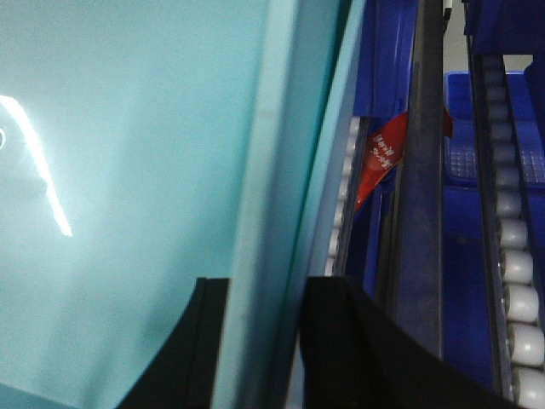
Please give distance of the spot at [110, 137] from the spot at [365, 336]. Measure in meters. About 0.163 meters
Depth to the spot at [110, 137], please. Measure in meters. About 0.202 meters
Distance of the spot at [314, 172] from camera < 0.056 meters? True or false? False
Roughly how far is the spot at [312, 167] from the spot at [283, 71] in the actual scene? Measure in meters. About 0.037 meters
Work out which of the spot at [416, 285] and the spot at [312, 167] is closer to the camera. The spot at [312, 167]
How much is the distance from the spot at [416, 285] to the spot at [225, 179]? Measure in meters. About 0.209 meters
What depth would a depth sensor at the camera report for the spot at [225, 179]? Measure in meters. About 0.189 meters
